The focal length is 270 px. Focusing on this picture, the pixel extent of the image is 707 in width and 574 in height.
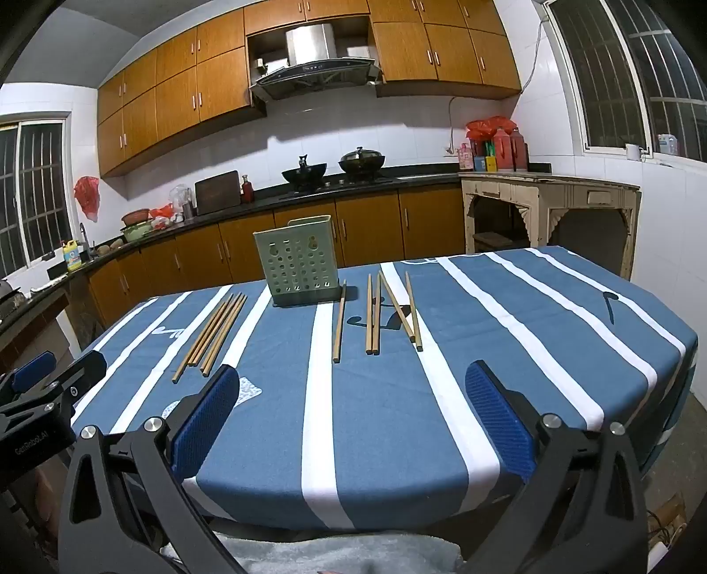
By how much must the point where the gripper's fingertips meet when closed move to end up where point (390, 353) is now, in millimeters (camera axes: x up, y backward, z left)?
(-44, -190, -44)

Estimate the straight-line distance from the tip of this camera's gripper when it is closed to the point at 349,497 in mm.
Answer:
128

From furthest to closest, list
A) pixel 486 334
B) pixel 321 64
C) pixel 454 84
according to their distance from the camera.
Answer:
1. pixel 454 84
2. pixel 321 64
3. pixel 486 334

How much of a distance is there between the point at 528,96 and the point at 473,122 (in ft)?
1.802

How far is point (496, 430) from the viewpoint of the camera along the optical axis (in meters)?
0.079

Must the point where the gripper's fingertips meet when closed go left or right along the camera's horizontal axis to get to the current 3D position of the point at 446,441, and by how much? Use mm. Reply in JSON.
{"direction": "right", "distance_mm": 78}

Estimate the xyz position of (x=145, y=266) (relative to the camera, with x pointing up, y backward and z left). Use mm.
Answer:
(157, -1619, 1564)

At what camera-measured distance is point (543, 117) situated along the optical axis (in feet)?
4.248

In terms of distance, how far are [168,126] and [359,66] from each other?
1.445 meters

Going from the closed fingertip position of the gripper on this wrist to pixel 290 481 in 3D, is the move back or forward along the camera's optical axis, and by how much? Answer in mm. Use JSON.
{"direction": "forward", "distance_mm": 46}

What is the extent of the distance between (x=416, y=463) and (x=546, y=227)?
38.42 inches

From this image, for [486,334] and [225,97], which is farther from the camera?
[225,97]

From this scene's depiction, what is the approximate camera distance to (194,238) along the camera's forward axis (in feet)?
5.146

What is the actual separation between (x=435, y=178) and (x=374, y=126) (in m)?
0.767

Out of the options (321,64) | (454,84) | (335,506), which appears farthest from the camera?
(454,84)

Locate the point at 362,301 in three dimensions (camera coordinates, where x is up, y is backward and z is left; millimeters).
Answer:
(-25, -463, -16)

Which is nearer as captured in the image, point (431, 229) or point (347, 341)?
point (347, 341)

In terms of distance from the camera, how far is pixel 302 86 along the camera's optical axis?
1562 mm

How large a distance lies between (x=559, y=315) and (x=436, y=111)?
210.2 cm

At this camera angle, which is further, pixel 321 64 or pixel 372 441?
pixel 321 64

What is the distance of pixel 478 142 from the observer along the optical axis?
5.810 ft

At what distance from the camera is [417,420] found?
223 mm

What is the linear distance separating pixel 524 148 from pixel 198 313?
224.1 centimetres

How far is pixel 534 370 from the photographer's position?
242mm

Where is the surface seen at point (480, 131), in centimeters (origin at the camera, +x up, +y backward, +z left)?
(120.0, -169.7, -98.2)

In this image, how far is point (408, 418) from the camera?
226 millimetres

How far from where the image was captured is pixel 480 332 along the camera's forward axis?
328 millimetres
